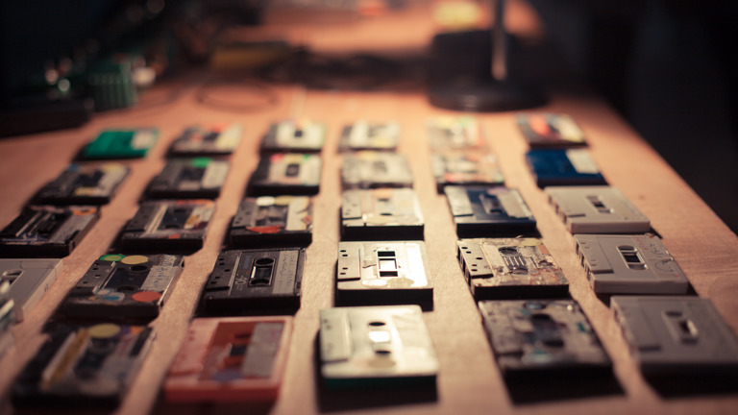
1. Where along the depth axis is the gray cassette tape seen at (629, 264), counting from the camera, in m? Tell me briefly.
Roughly 0.699 m from the viewpoint.
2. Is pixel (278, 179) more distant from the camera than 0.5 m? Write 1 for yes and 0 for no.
1
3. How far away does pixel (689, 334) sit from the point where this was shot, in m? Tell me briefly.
Maybe 0.616 m.
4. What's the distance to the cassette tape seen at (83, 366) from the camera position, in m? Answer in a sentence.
I'd estimate 0.600 m.
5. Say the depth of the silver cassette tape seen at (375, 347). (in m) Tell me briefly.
Around 0.611 m.
